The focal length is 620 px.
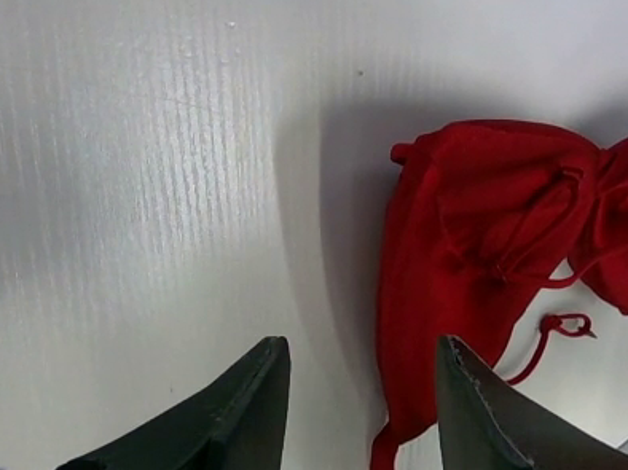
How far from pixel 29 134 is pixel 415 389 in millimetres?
167

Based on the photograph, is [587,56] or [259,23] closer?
[259,23]

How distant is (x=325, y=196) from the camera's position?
232mm

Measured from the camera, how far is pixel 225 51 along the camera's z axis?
19.4 centimetres

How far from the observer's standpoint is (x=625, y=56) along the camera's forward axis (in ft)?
1.110

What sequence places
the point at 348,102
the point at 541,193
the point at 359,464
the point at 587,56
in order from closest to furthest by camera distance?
the point at 348,102
the point at 541,193
the point at 359,464
the point at 587,56

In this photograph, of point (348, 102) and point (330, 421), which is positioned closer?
point (348, 102)

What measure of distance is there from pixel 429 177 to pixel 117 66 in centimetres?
9.9

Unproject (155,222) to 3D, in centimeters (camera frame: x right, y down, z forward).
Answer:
(-4.8, -0.4, 19.3)

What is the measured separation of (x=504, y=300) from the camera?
0.271 meters

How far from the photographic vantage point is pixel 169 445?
83 mm

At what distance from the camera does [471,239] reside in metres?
0.252

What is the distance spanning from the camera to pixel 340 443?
27.0cm

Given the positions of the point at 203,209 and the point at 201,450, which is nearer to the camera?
the point at 201,450

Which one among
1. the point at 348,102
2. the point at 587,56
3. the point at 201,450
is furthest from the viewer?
the point at 587,56

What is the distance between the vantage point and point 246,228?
214mm

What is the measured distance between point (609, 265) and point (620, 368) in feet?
0.496

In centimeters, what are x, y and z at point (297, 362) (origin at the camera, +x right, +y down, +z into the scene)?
(-0.6, 5.0, 24.3)

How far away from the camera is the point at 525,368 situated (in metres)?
0.349

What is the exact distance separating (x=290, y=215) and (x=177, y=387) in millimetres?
71

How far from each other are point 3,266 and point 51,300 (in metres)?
0.016

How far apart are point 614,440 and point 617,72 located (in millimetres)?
302

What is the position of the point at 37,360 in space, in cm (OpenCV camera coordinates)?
(-7.9, 3.6, 18.1)
